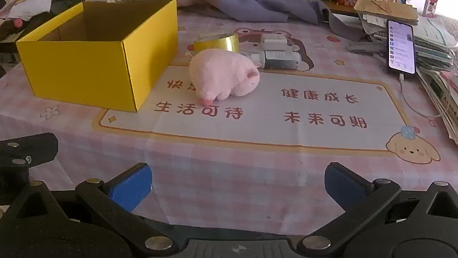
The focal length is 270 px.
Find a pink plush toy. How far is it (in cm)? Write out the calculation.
Pixel: (219, 73)
Endpoints: (192, 81), (254, 64)
Size in the image = √((254 − 192)² + (81 − 64)²) = 64 px
True size ≈ 9.7 cm
Depth = focal length × true size ÷ size in the image = 270 × 9.7 ÷ 64 = 40.9 cm
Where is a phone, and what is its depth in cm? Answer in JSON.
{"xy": [400, 34], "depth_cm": 54.9}
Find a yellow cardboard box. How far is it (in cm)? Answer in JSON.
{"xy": [103, 55], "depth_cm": 33.5}
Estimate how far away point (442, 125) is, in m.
0.388
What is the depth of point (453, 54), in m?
0.551
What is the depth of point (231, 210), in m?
0.369
